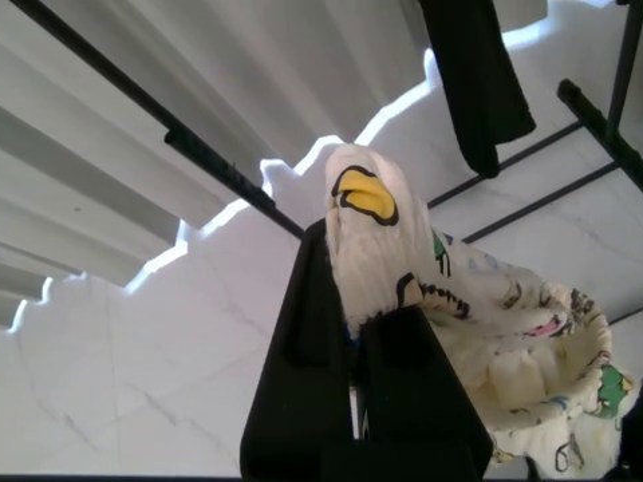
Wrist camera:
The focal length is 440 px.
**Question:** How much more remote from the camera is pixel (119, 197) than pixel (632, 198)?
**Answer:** 0.9 ft

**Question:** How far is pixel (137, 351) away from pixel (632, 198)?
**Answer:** 4.8 ft

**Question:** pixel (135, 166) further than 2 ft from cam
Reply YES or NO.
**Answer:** YES

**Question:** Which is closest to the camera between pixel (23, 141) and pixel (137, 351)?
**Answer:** pixel (23, 141)

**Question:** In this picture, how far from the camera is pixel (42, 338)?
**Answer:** 5.4 ft

